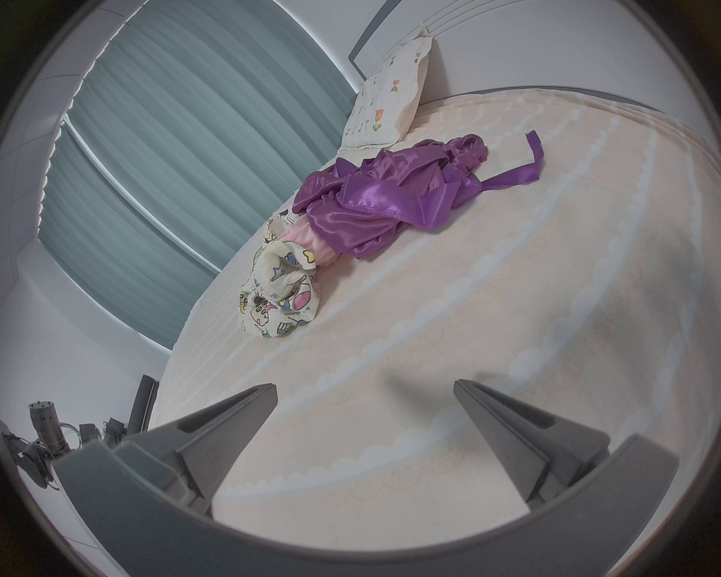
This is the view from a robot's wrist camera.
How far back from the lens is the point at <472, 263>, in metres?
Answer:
0.151
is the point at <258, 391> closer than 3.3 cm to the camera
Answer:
No
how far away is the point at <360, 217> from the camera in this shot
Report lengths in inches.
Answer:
8.2
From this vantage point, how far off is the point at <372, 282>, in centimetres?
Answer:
21.3
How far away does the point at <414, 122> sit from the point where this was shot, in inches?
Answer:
20.7
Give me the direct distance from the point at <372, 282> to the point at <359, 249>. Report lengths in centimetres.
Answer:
4.1
